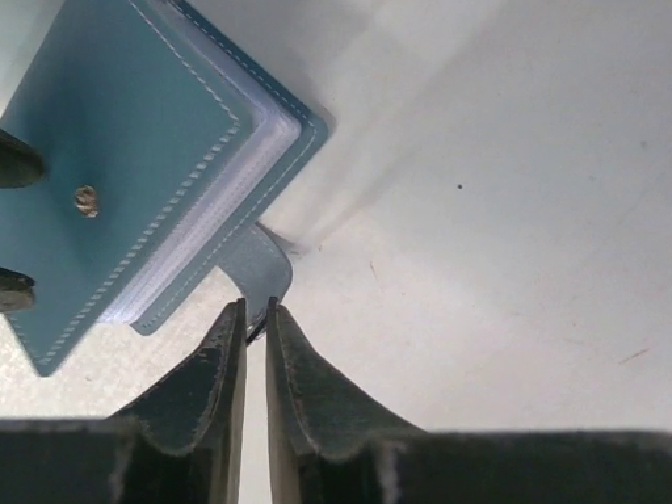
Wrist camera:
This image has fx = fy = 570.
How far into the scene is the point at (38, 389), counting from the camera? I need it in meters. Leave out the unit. 0.226
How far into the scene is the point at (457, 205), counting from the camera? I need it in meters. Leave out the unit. 0.181
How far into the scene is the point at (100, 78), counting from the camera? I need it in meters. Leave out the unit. 0.142
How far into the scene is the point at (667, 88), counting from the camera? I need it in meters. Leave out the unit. 0.164
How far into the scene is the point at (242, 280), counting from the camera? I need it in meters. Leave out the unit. 0.195
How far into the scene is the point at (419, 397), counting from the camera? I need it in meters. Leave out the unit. 0.214
